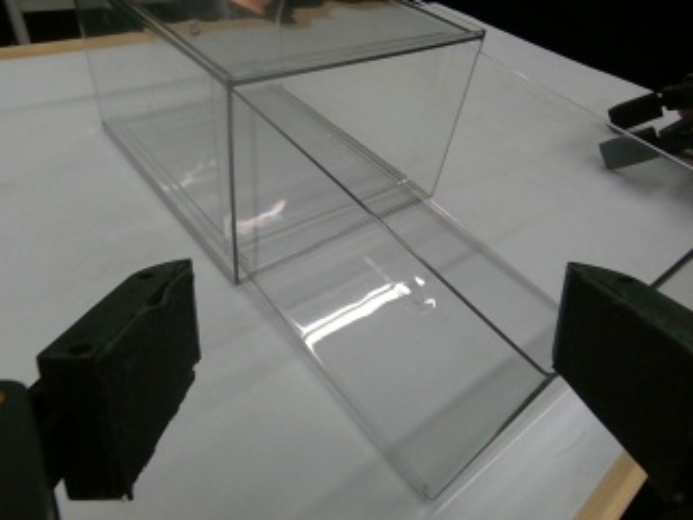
Please report the distance between the lens and the drawer at (403, 358).
Answer: Its depth is about 9in.
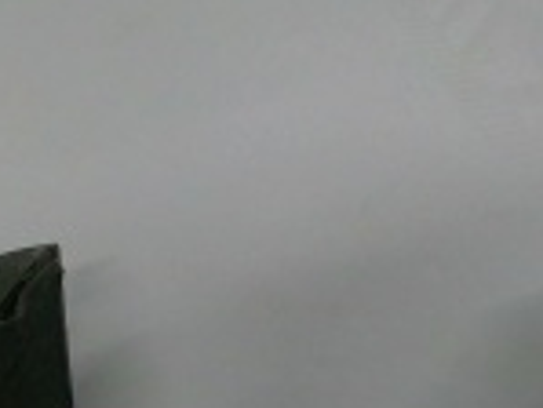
Please report the distance between the lens and point (300, 326).
Answer: Its depth is about 4in.
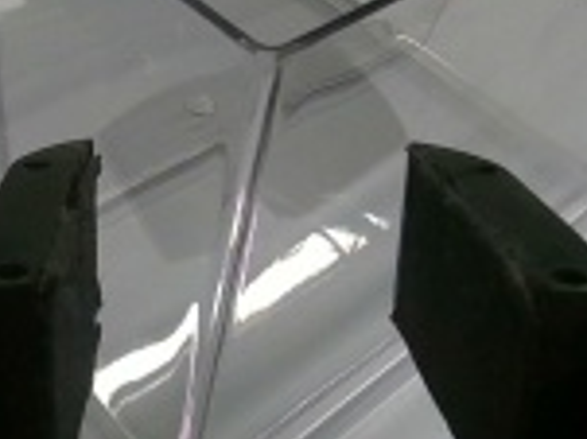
Please report the distance between the lens and point (281, 25).
Answer: Its depth is about 10in.
